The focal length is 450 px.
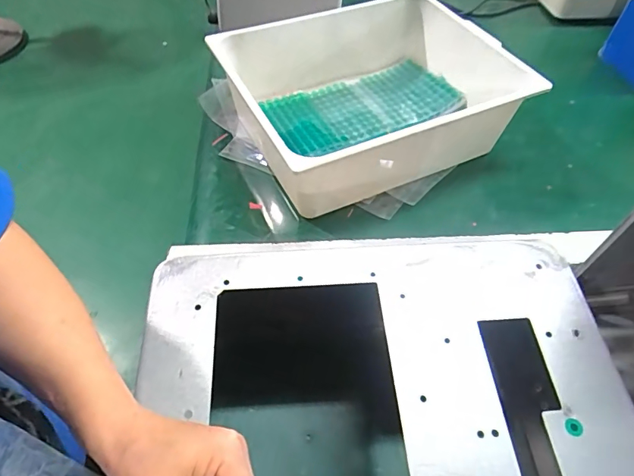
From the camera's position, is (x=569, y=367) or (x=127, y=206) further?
(x=127, y=206)

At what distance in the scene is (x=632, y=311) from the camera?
0.507 meters

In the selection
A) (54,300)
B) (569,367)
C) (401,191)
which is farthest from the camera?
(401,191)

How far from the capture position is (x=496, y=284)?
36.3 cm

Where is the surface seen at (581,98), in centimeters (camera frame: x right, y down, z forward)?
(45.0, -23.7, 76.1)

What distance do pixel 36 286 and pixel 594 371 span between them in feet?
1.282

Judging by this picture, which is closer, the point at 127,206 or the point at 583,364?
the point at 583,364

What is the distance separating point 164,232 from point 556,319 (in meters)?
1.624

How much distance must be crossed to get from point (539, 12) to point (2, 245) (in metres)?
1.074

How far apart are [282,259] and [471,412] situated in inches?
7.52

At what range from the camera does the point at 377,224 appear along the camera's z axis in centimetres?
57.4

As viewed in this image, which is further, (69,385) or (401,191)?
(401,191)

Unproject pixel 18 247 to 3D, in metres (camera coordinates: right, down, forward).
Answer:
(-0.200, 0.006, 0.299)

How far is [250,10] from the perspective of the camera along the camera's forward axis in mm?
994

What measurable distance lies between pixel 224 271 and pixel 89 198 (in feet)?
5.713

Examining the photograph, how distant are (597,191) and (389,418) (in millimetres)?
439

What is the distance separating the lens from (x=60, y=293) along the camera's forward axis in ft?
0.969

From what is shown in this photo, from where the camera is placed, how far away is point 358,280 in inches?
14.37

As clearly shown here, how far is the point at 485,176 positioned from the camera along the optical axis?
24.39 inches

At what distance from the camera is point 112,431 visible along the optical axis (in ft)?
0.790

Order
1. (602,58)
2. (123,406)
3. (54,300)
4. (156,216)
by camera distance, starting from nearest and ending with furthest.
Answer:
1. (123,406)
2. (54,300)
3. (602,58)
4. (156,216)

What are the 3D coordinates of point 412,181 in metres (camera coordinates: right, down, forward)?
(0.128, -0.075, 0.596)

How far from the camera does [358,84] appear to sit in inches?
27.78
